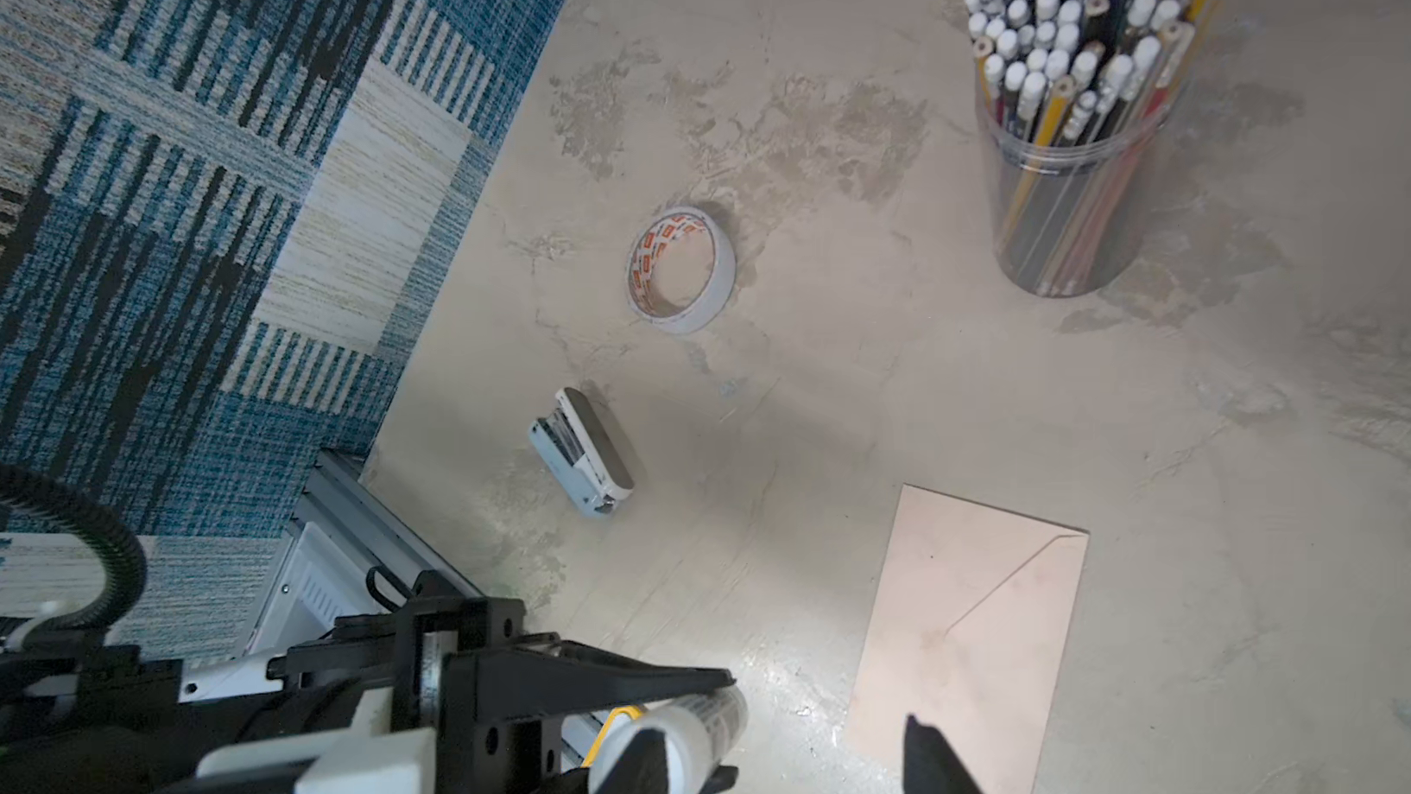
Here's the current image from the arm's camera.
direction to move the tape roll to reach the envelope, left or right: right
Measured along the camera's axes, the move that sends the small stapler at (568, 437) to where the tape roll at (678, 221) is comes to 87 mm right, 163 mm up and 4 mm forward.
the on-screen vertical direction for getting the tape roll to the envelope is down
